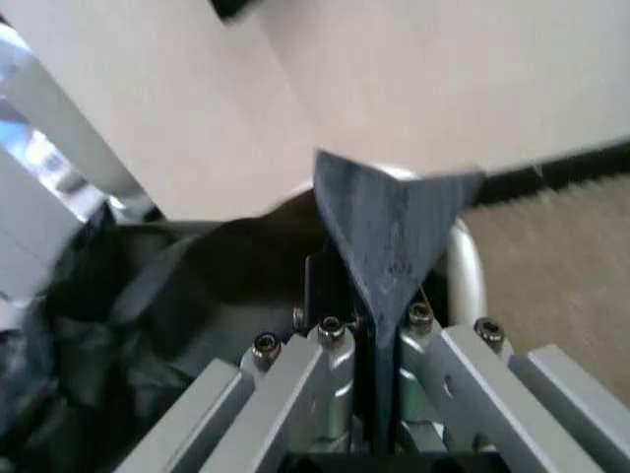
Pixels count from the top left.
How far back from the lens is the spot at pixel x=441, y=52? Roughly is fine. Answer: 0.44m
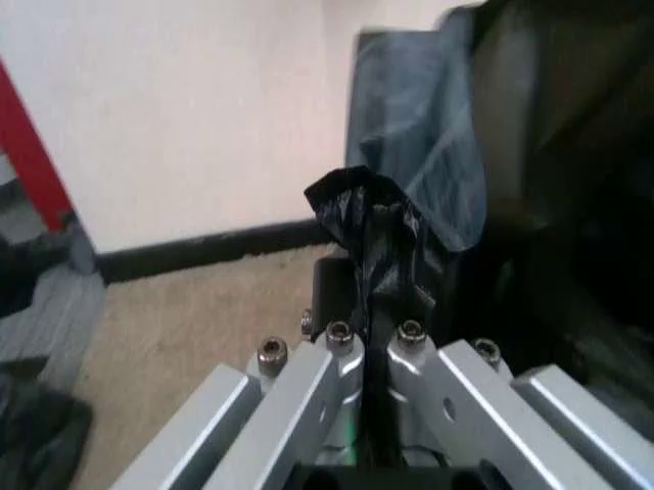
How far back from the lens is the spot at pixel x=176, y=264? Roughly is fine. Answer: 0.63m
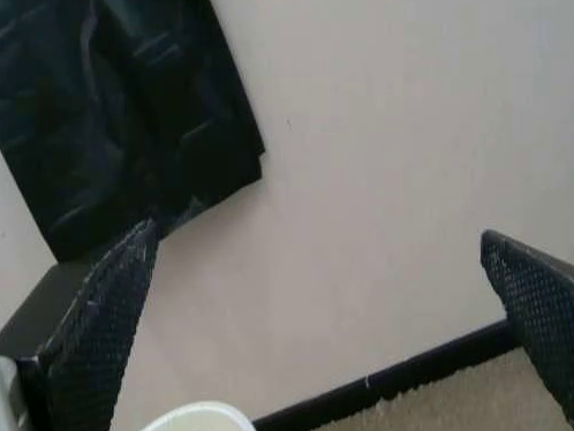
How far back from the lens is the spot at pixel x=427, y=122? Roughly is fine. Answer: 0.56m
